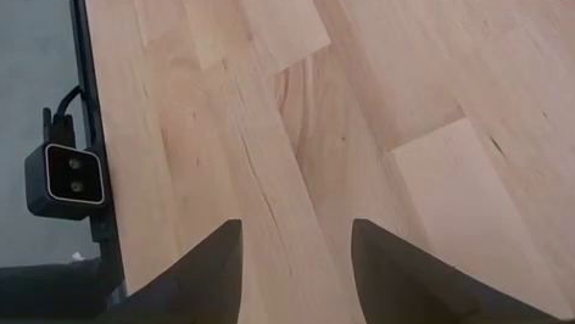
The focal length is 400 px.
table pixel = x=367, y=88
estimated 3D distance, pixel x=361, y=210 to pixel x=439, y=271 (mm) = 141
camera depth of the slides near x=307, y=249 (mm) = Not in this picture.
estimated depth of pixel x=439, y=87 (mm) = 214
